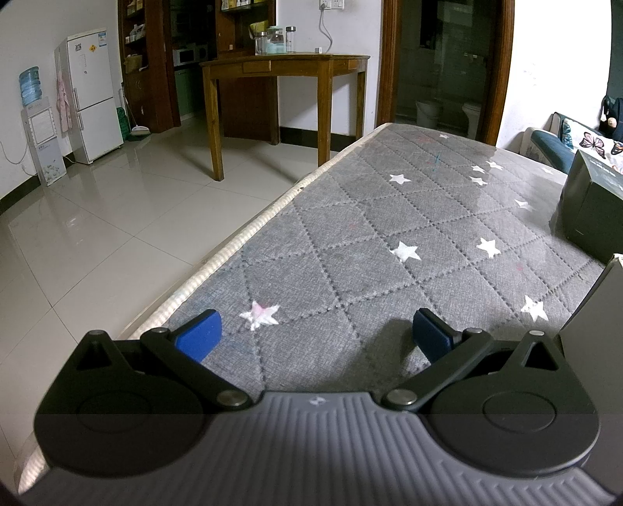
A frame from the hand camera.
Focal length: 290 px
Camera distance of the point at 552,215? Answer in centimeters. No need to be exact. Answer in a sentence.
The depth of the point at 552,215 is 25 centimeters.
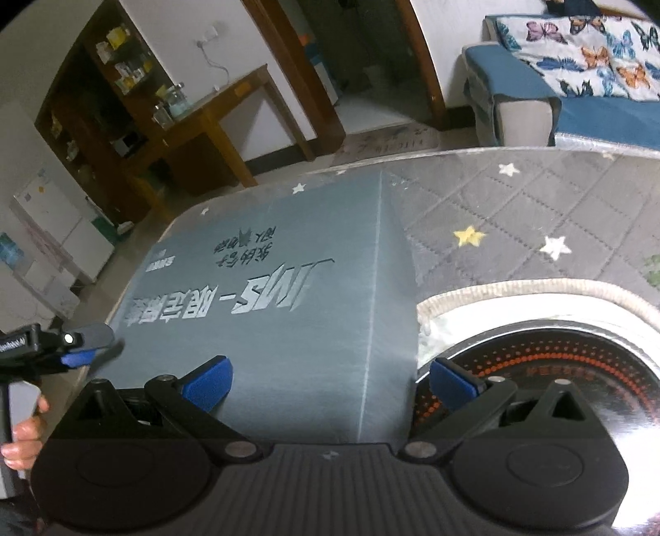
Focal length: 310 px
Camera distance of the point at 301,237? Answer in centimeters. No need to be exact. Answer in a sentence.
The depth of the point at 301,237 is 20 centimeters.
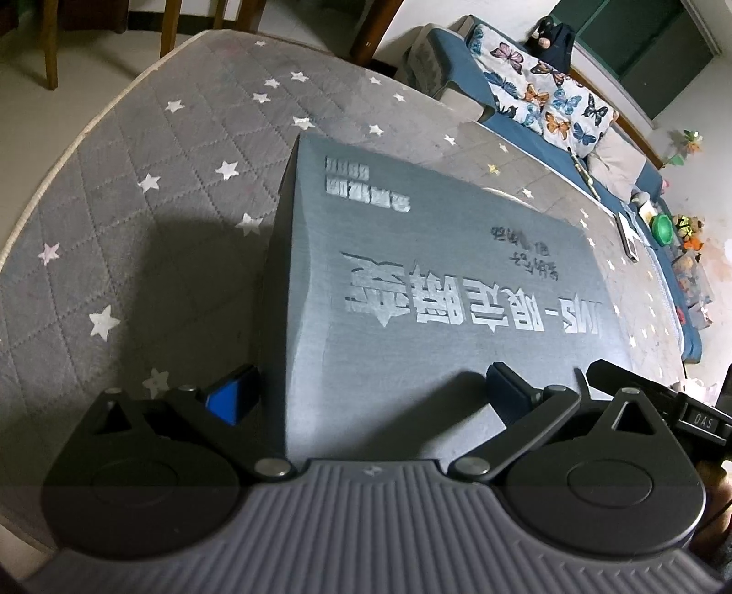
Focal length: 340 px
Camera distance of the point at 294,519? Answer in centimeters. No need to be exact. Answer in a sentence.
The depth of the point at 294,519 is 4 centimeters.
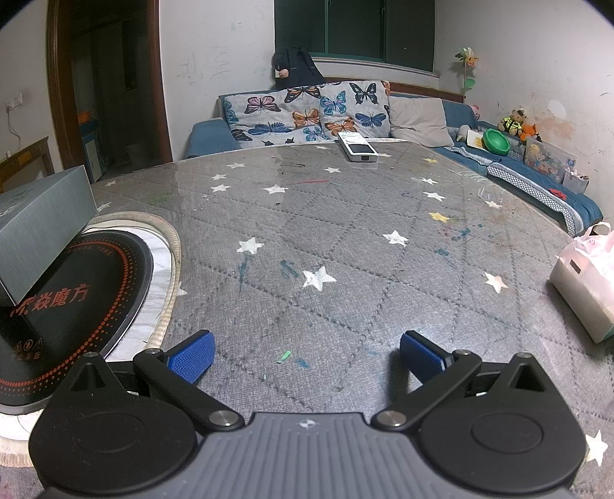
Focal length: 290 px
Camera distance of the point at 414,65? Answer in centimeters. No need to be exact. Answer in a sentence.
The depth of the point at 414,65 is 260 centimeters.
